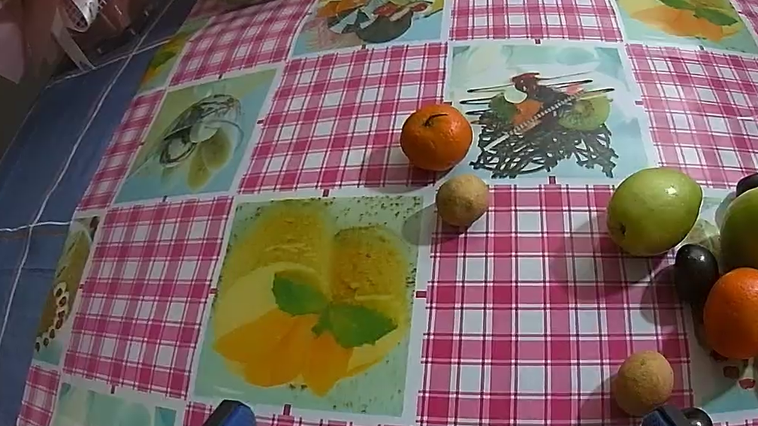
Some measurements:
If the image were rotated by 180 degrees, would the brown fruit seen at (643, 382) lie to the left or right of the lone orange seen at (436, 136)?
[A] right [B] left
[B]
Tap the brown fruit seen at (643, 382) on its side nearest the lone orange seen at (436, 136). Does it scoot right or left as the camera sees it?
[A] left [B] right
[B]
